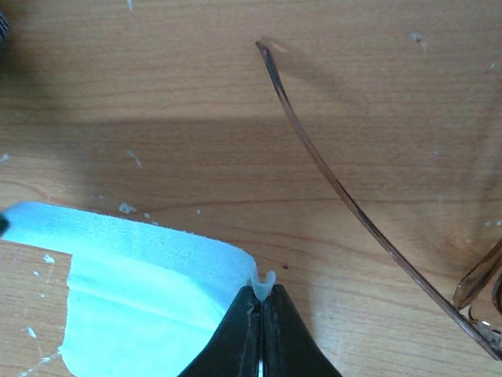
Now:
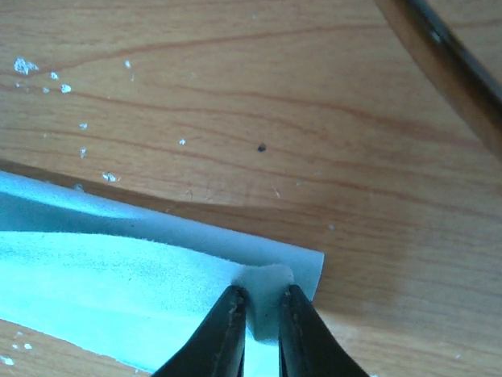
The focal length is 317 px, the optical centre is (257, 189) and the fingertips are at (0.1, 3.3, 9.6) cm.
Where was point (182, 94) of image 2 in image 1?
[233, 231]
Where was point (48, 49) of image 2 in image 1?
[144, 199]
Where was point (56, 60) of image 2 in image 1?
[148, 206]
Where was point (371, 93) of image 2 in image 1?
[353, 236]
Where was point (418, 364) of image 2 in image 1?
out of view
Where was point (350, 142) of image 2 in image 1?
[342, 264]
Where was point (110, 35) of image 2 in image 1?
[187, 193]
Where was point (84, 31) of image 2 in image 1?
[169, 190]
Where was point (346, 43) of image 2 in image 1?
[337, 207]
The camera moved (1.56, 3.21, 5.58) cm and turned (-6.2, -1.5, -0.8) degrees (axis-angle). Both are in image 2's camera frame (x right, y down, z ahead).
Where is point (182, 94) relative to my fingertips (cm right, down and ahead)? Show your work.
Same point in image 1: (233, 231)
Lens distortion: small
With the camera's turn undone = (233, 231) rotated by (6.2, 1.5, 0.8) degrees = (241, 196)
Shift in y = 196 - 94 = 102 px
Pixels from centre = 196 - 189 = 7 px
Depth = (focal length × move down - pixels from centre × move ahead) / shift = (317 × 3.21 - 7 × 5.58) / 102 = (1017.57 - 39.06) / 102 = 978.51 / 102 = 9.6 cm
Right of the camera = (x - centre x) × depth / focal length = (182 - 257) × 9.6 / 317 = -2.3 cm
Down from the camera = (y - centre y) × depth / focal length = (94 - 189) × 9.6 / 317 = -2.9 cm
From the fingertips = (right, down, depth) - fingertips = (-2.3, -2.9, 9.6) - (0.1, 3.3, 9.6) = (-2.4, -6.2, 0.0) cm
Between the fingers? no
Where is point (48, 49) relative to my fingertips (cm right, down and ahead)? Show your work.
Same point in image 1: (144, 199)
Lens distortion: small
With the camera's turn undone = (144, 199) rotated by (6.2, 1.5, 0.8) degrees = (153, 163)
Shift in y = 163 - 49 = 114 px
Pixels from centre = 163 - 189 = -26 px
Depth = (focal length × move down - pixels from centre × move ahead) / shift = (317 × 3.21 - (-26) × 5.58) / 114 = (1017.57 - (-145.08)) / 114 = 1162.65 / 114 = 10.2 cm
Right of the camera = (x - centre x) × depth / focal length = (48 - 257) × 10.2 / 317 = -6.7 cm
Down from the camera = (y - centre y) × depth / focal length = (49 - 189) × 10.2 / 317 = -4.5 cm
From the fingertips = (right, down, depth) - fingertips = (-6.7, -4.5, 10.2) - (0.1, 3.3, 9.6) = (-6.8, -7.8, 0.6) cm
Between the fingers? no
